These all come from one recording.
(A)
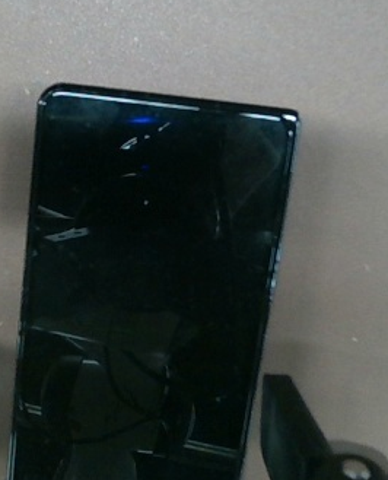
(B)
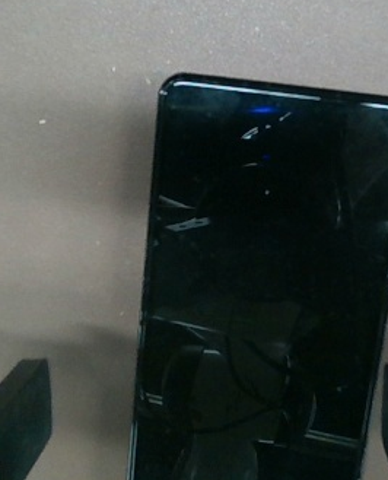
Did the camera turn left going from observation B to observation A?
no

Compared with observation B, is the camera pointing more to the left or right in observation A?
right

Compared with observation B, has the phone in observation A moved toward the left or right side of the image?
left

